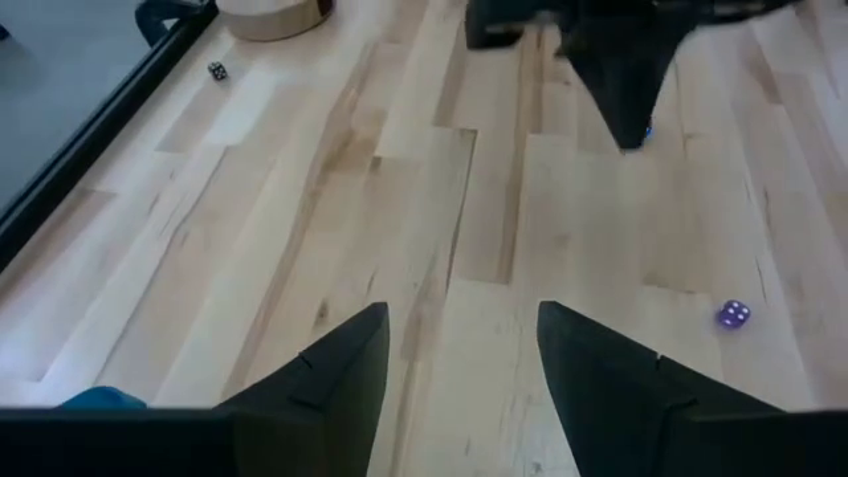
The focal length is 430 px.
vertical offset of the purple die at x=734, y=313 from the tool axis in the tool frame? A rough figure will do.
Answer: You'd move 8cm down.
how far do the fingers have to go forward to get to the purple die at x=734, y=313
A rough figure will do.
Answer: 14cm in the pointing direction.
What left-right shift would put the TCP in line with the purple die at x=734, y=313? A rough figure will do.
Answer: About 18cm to the right.
